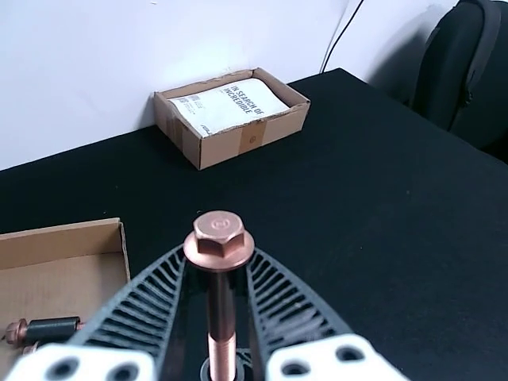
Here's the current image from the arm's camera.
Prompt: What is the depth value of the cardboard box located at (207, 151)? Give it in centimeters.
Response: Looks like 48.0 centimeters.

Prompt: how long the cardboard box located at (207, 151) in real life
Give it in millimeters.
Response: It's 223 millimeters long.

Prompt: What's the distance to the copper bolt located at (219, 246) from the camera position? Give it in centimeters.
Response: 11.1 centimeters.

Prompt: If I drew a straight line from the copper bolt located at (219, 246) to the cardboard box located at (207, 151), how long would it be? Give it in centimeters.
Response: It's about 37.9 centimeters.

